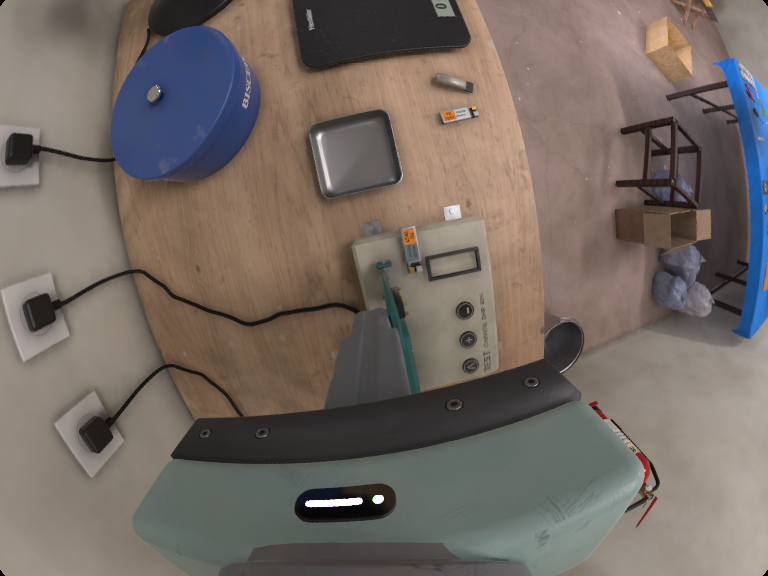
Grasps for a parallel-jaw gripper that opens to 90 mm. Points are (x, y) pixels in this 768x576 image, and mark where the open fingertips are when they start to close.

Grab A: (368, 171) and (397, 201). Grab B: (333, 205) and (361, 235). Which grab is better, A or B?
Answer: A

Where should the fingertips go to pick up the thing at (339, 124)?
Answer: [[380, 149], [404, 145]]

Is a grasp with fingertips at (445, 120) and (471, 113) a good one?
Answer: No

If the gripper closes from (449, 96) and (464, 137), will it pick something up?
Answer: Yes

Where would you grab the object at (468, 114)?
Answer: [[451, 102], [464, 129]]

